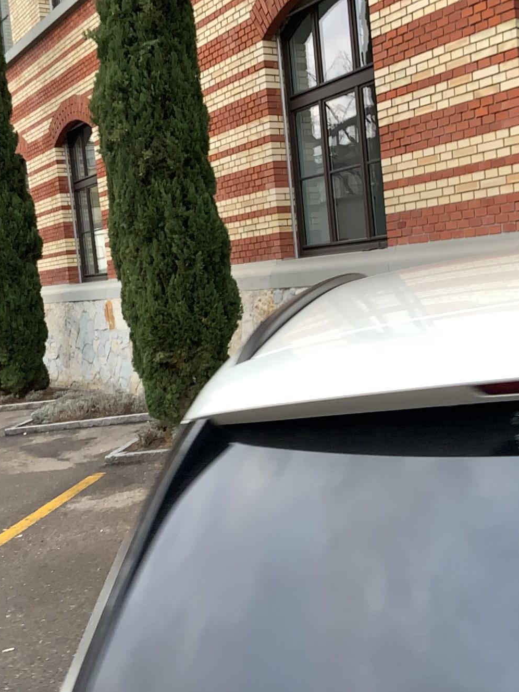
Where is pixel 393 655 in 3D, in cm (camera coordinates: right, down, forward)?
(11, 26, 71)

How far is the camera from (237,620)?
801 mm

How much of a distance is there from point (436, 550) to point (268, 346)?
462 millimetres

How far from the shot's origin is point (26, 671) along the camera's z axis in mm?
3528

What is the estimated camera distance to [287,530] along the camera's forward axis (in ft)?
2.75

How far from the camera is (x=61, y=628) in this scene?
3895 millimetres

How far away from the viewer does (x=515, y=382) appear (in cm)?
77

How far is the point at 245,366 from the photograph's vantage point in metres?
1.05

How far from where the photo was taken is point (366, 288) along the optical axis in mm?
1426

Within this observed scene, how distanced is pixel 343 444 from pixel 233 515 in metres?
0.14

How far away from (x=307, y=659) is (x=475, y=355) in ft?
1.08

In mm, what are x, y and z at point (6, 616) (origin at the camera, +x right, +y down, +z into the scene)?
(-1224, 1309, 4158)

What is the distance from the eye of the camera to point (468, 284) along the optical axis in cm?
120

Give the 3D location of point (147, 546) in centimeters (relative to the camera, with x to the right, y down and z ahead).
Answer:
(-12, 22, 94)

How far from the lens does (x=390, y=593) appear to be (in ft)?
2.46
